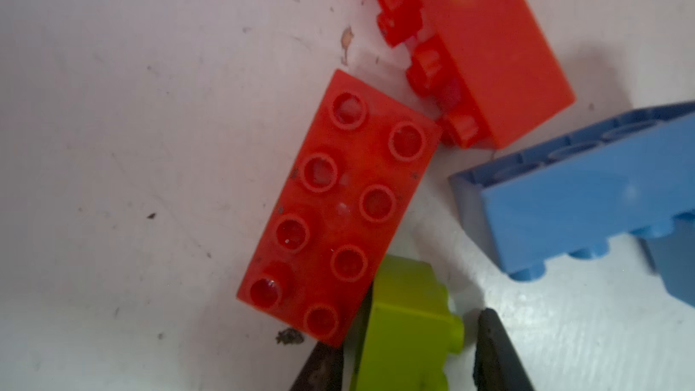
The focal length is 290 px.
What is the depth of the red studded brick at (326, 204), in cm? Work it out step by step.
True size ~ 3.0 cm
Opposite edges: (284, 184), (393, 236)
Apparent size = sqrt((393 - 284)**2 + (236 - 184)**2) = 121 px
Distance from the camera = focal length * true size / apparent size = 290 * 3.0 / 121 = 7.2 cm
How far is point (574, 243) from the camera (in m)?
0.07
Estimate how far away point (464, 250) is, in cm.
9.6
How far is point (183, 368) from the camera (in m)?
0.10
